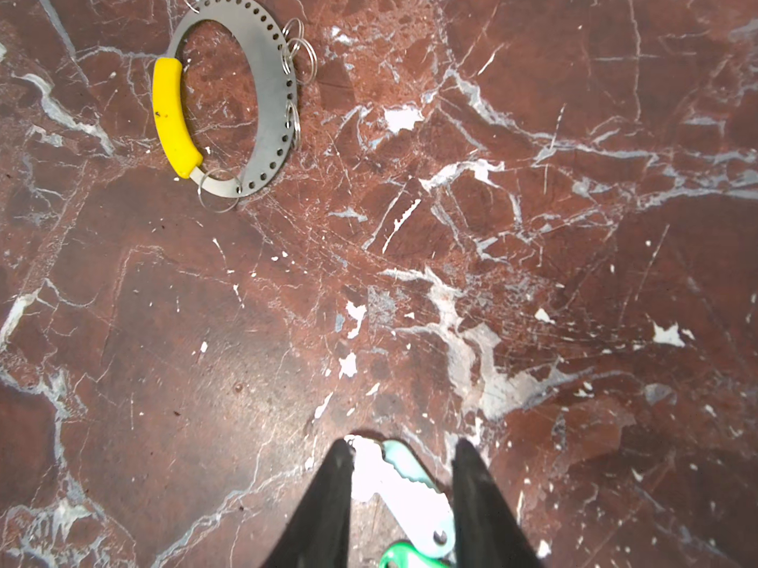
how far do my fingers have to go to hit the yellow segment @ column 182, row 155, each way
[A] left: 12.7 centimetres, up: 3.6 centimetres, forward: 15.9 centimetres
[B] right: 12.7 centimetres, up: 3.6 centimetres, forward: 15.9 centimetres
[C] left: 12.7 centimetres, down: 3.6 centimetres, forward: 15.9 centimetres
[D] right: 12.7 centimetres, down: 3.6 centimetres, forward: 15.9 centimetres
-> [A] left: 12.7 centimetres, up: 3.6 centimetres, forward: 15.9 centimetres
